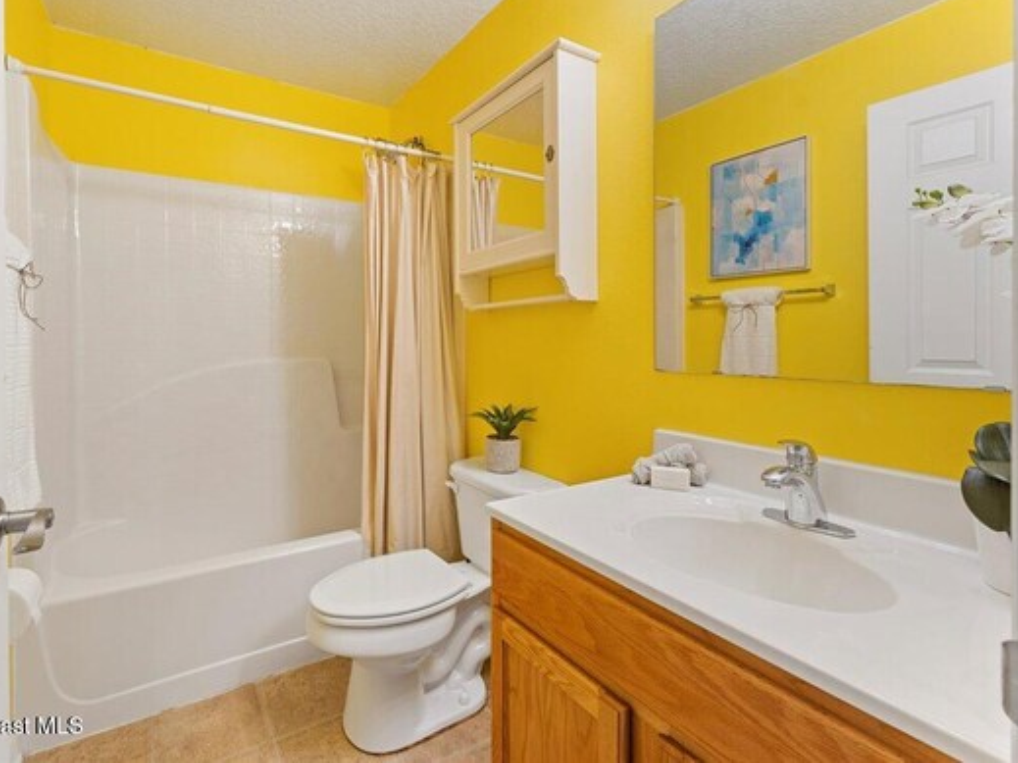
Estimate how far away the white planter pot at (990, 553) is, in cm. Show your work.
Opposite edges: (974, 521), (1008, 594)
Real size ≈ 10.6 cm
Apparent size = √((1008 - 974)² + (594 - 521)²) = 81 px
Focal length ≈ 490 px
Depth = focal length · real size / apparent size = 490 · 10.6 / 81 = 64.1 cm
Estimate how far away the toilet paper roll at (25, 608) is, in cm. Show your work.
Opposite edges: (16, 566), (20, 637)
Real size ≈ 15.4 cm
Apparent size = √((20 - 16)² + (637 - 566)²) = 71 px
Depth = focal length · real size / apparent size = 490 · 15.4 / 71 = 106.3 cm
